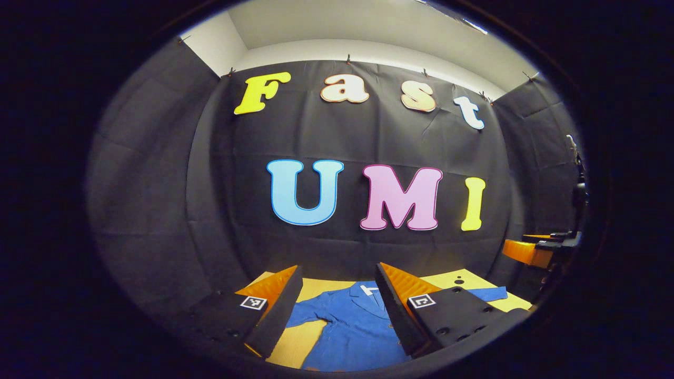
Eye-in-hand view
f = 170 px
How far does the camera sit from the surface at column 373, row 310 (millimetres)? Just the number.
465

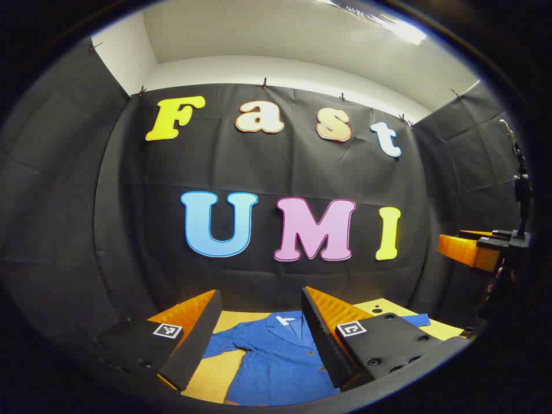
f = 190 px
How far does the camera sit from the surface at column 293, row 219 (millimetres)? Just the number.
776

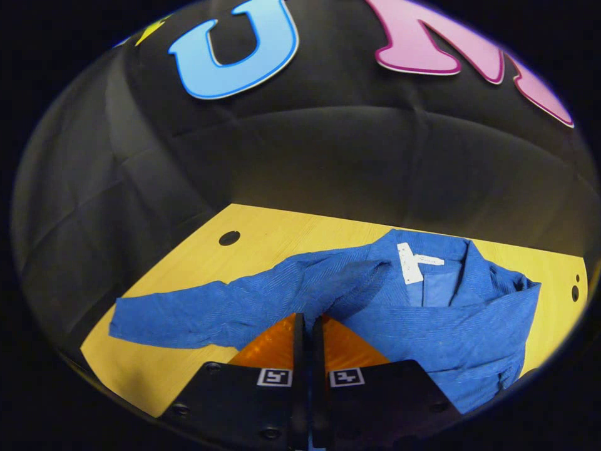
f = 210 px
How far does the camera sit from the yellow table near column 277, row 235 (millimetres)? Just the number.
407

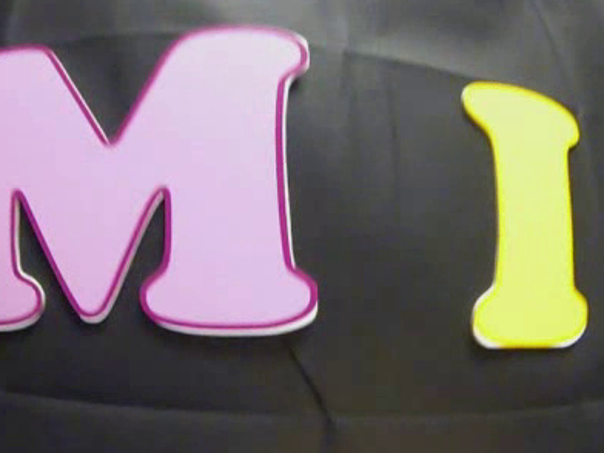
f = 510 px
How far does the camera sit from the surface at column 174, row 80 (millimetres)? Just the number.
412

